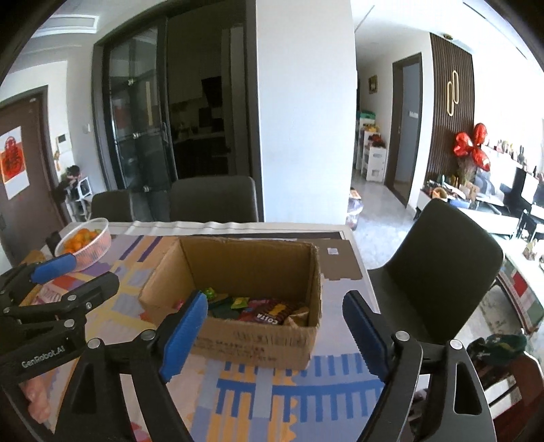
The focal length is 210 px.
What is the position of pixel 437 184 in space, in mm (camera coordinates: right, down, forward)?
(1737, -528, 1697)

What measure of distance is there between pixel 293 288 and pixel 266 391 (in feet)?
0.61

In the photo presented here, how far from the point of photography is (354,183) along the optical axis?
3.17m

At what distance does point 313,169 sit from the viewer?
130.4 cm

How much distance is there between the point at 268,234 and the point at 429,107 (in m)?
2.38

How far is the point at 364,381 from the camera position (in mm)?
250

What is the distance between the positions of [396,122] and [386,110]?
0.34 m

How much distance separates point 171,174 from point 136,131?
0.54 m

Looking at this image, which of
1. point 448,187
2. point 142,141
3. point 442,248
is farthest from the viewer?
point 448,187

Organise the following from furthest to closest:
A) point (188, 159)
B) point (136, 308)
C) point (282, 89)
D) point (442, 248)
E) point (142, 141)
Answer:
point (188, 159) > point (142, 141) > point (282, 89) > point (442, 248) > point (136, 308)

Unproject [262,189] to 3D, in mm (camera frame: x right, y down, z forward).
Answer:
(-87, -306, 1405)

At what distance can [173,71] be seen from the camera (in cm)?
123.5

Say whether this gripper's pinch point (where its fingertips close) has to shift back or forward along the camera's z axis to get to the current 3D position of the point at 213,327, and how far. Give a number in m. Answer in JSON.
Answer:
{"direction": "forward", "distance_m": 0.086}

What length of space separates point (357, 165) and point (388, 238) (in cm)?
236.8

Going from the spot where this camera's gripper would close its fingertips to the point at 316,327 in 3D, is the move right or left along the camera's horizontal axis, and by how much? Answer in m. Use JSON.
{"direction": "right", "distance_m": 0.040}

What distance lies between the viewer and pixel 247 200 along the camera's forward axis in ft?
2.49

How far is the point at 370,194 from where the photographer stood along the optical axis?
9.048 ft

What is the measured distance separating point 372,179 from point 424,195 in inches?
58.64

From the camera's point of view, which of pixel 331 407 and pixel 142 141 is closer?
pixel 331 407

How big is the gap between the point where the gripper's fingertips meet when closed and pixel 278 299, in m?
0.27

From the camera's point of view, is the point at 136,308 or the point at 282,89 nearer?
the point at 136,308

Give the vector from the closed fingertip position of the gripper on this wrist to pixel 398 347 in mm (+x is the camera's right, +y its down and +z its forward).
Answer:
(50, 11, -62)

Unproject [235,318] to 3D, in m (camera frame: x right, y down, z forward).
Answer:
(-0.071, 0.152, 0.354)

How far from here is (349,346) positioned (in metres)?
0.31

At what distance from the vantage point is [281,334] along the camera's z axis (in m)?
0.20

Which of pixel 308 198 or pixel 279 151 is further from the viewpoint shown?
pixel 308 198

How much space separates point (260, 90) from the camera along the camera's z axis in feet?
3.43
